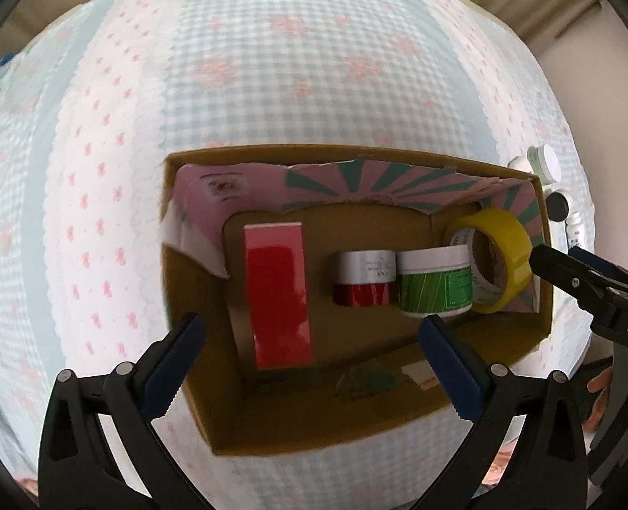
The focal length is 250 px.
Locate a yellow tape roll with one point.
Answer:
(498, 259)

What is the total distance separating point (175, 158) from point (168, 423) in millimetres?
237

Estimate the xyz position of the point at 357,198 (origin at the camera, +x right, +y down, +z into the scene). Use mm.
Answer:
(36, -46, 201)

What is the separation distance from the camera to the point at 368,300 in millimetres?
177

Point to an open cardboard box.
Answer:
(395,428)

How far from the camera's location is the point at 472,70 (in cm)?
26.6

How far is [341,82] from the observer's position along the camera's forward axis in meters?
0.223

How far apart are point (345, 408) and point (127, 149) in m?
0.287

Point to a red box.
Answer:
(278, 296)

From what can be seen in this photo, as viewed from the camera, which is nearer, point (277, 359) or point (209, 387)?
point (209, 387)

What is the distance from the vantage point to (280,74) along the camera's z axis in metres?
0.210

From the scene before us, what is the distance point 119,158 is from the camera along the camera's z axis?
0.177 metres

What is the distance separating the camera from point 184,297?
0.386 ft

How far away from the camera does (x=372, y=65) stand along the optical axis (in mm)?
231

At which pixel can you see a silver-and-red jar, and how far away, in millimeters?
(364, 280), 176 millimeters

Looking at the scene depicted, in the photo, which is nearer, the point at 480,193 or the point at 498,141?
the point at 480,193

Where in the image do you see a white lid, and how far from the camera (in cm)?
(434, 258), 17.3 cm

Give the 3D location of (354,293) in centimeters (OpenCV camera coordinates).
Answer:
(2.9, 2.8, 17.7)

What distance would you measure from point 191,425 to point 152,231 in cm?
18.6

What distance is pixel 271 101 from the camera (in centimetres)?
20.8

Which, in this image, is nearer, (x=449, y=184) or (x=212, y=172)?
(x=212, y=172)

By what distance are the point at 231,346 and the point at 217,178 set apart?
123 millimetres
